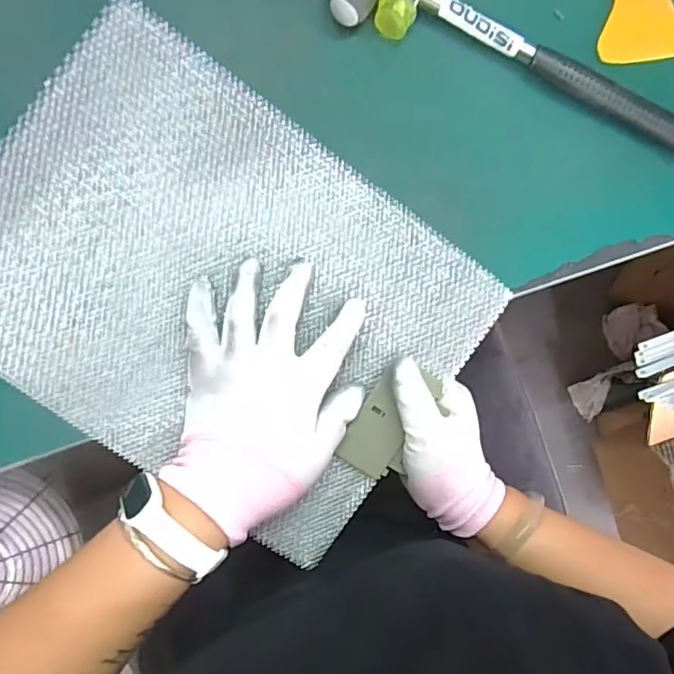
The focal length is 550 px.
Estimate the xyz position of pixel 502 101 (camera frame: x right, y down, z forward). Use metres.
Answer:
(0.124, -0.169, 0.424)

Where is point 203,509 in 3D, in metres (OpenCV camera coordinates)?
(-0.078, 0.103, 0.324)

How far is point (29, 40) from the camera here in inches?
17.48

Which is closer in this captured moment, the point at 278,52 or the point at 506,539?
the point at 506,539

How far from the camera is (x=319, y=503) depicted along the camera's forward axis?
39.1 cm

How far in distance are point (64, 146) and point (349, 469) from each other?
11.30 inches

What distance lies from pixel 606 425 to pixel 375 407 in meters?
0.890

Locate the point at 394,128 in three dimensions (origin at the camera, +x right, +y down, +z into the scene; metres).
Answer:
(0.046, -0.153, 0.441)

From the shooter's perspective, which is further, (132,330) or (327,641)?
(132,330)

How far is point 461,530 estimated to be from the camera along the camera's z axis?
38.4 cm

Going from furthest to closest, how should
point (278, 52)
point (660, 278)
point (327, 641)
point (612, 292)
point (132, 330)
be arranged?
point (612, 292) > point (660, 278) > point (278, 52) > point (132, 330) > point (327, 641)

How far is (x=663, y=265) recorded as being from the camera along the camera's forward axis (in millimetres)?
964

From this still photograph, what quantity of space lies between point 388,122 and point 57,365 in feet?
0.955

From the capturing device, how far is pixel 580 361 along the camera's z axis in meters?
1.122

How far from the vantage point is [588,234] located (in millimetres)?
414

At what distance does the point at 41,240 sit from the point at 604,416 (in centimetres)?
105.0

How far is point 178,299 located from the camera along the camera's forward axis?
1.304 ft

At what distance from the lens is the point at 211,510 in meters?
0.324

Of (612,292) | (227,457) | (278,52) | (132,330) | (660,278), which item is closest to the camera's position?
(227,457)

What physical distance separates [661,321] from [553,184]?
78.6 centimetres

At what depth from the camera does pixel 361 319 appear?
1.266 ft

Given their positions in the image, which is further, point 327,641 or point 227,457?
point 227,457

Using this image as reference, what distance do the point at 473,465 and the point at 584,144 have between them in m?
0.254
